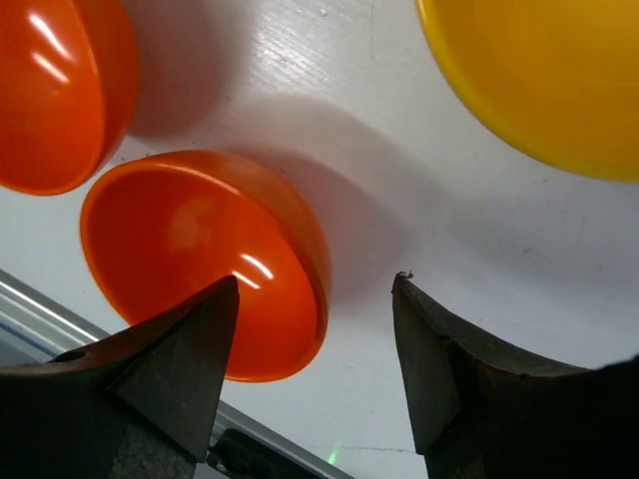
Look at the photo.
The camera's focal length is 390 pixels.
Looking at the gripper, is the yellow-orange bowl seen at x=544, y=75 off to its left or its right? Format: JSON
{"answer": "right"}
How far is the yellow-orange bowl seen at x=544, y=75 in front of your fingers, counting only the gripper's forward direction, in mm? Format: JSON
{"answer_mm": 24}
